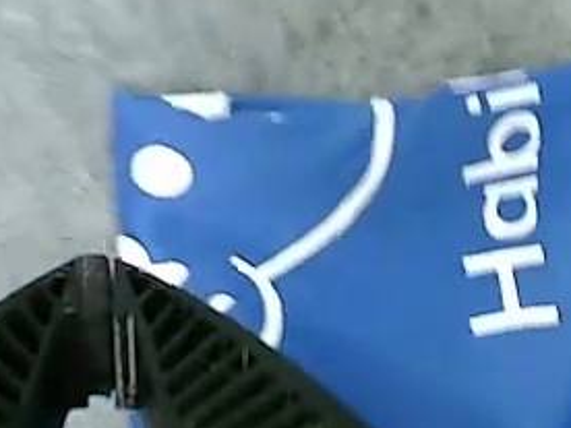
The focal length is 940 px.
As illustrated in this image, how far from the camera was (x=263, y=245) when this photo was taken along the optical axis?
20.7cm

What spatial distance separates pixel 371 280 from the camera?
0.209 metres

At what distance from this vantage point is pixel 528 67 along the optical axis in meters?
0.234

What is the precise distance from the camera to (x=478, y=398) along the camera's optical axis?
0.696 feet

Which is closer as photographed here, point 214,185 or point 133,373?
point 133,373

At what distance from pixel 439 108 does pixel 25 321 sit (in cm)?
12.8

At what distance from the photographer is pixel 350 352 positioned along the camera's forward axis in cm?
20.7

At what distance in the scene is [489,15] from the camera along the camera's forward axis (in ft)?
0.758

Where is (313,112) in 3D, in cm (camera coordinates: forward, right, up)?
(21.3, 0.6, 2.3)

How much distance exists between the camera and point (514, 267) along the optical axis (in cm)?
21.4

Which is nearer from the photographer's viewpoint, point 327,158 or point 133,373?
point 133,373

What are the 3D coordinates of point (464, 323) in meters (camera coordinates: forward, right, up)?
(0.212, 0.037, -0.023)

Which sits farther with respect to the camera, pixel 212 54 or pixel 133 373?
pixel 212 54

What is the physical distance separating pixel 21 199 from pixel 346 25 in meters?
0.086

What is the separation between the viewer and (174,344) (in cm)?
11.3

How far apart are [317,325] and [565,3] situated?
10.0 centimetres

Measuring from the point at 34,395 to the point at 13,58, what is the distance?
0.121 metres

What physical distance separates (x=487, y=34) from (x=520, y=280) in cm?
6.0

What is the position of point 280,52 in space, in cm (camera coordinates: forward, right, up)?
(22.0, -0.1, 3.8)

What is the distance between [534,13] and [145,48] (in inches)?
3.70

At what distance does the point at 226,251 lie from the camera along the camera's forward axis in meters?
0.207
